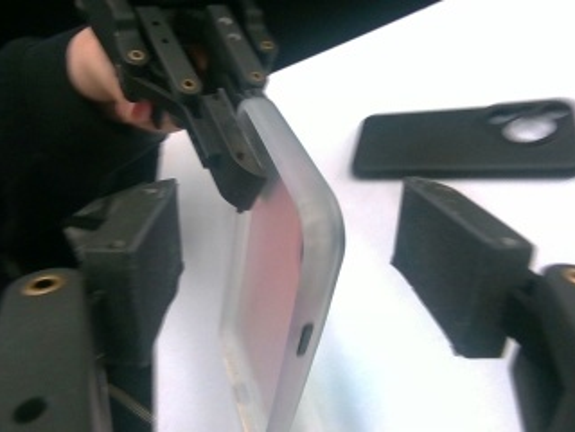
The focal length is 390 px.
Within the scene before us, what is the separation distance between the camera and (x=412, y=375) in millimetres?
226

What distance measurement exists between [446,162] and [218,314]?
210 mm

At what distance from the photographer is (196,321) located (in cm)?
29.2

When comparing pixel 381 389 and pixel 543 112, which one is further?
pixel 543 112

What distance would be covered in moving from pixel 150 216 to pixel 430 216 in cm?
6.3

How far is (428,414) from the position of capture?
21.1 cm

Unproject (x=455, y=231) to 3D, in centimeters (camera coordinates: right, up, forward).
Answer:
(3.4, -0.3, 8.3)

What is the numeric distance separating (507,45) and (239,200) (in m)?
0.384

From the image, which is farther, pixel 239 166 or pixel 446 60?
pixel 446 60

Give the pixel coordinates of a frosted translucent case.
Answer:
(295, 261)

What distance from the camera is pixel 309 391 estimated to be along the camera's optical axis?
236 millimetres

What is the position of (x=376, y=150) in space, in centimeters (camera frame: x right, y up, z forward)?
(7.6, 5.7, 34.4)

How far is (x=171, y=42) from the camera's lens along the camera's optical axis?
0.161 meters

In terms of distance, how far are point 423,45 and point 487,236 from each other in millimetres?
431

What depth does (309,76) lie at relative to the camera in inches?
18.76

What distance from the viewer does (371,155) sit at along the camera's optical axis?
34.1 cm

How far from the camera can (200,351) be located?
0.275 m

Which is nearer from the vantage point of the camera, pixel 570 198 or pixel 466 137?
pixel 570 198
